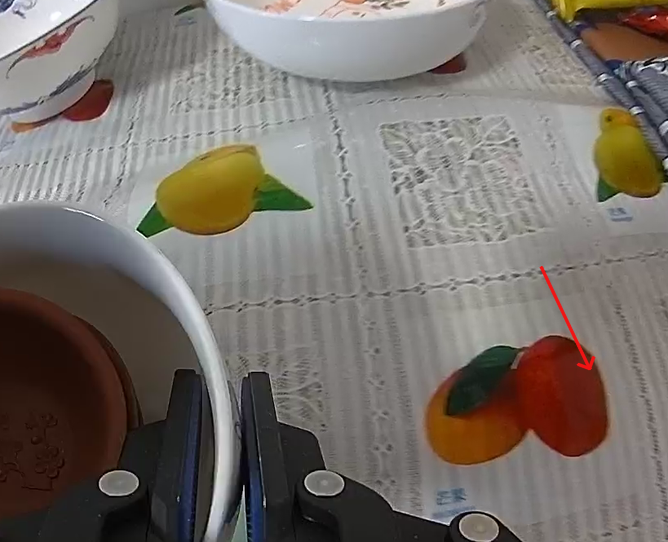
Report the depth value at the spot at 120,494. 0.069 meters.
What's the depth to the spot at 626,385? 0.194 meters.
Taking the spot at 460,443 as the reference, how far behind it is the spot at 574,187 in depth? 0.068 meters.
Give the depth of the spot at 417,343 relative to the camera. 0.208 meters.
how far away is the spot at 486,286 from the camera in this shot 0.221 meters.
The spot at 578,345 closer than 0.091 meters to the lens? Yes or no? No.
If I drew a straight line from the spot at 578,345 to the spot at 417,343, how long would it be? 0.076 meters.
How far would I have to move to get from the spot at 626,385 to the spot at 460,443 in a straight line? 0.083 meters.
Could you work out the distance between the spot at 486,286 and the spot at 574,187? 0.088 meters.
